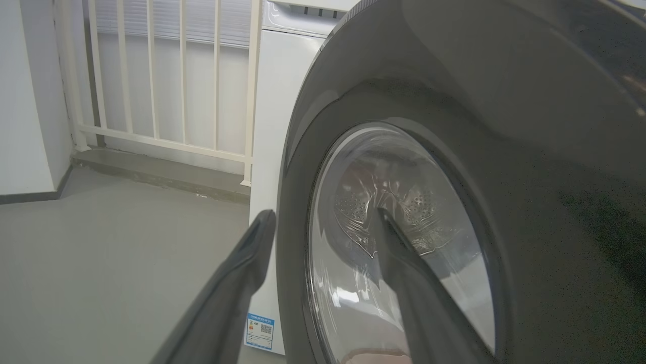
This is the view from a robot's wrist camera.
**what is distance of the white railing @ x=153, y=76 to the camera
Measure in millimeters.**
approx. 1109 mm

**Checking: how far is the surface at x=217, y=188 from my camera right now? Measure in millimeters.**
approx. 1180 mm

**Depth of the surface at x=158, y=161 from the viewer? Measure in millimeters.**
approx. 1286 mm

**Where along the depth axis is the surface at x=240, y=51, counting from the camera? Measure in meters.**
approx. 1.094 m

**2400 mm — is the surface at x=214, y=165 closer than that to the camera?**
yes

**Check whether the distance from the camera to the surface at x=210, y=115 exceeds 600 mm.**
yes

